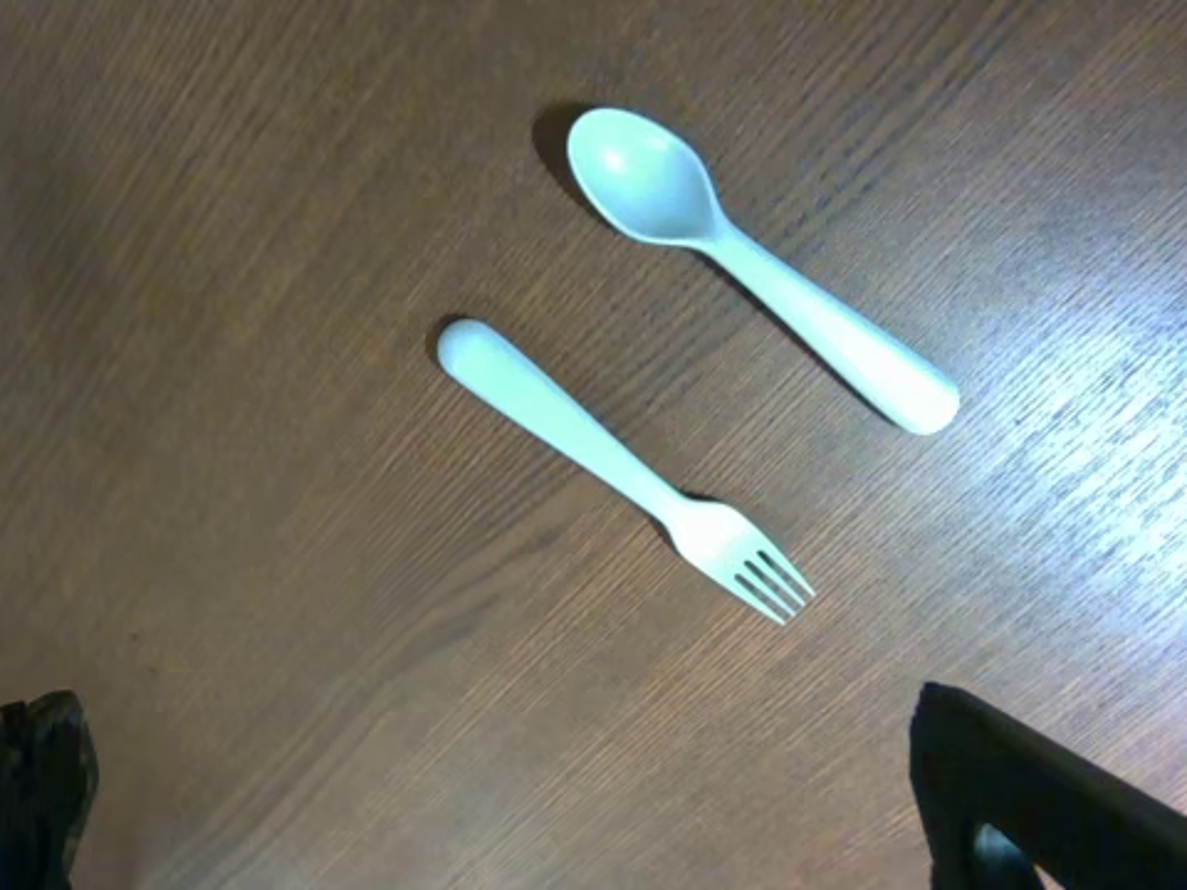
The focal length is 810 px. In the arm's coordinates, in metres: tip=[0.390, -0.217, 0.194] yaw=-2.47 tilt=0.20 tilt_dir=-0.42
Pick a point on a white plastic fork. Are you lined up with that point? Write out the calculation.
White plastic fork: at (715, 535)
Going straight down, the gripper lands at: (536, 405)
Offset right in the picture ≈ 0.066 m
Offset up in the picture ≈ -0.047 m
Picture right, in the arm's axes = (cos(yaw), sin(yaw)) = (cos(-2.47), sin(-2.47)) = (-0.783, -0.622)
Picture up, in the arm's axes = (-sin(yaw), cos(yaw)) = (0.622, -0.783)
Move = offset right * picture right + offset up * picture up = 0.066 * (-0.783, -0.622) + (-0.047) * (0.622, -0.783) = (-0.081, -0.004) m
Goal = tip + move = (0.390, -0.217) + (-0.081, -0.004) = (0.309, -0.221) m
Distance to move = sqrt((-0.081)^2 + (-0.004)^2) = 0.081 m
Lined up (within 0.02 m)? 0.081 >= 0.02, so no
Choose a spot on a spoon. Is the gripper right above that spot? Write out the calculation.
Spoon: at (639, 169)
Going straight down, the gripper lands at: (536, 405)
Offset right in the picture ≈ 0.032 m
Offset up in the picture ≈ 0.079 m
Picture right, in the arm's axes = (cos(yaw), sin(yaw)) = (cos(-2.47), sin(-2.47)) = (-0.783, -0.622)
Picture up, in the arm's axes = (-sin(yaw), cos(yaw)) = (0.622, -0.783)
Move = offset right * picture right + offset up * picture up = 0.032 * (-0.783, -0.622) + 0.079 * (0.622, -0.783) = (0.024, -0.082) m
Goal = tip + move = (0.390, -0.217) + (0.024, -0.082) = (0.414, -0.299) m
Distance to move = sqrt(0.024^2 + (-0.082)^2) = 0.085 m
Lined up (within 0.02 m)? 0.085 >= 0.02, so no
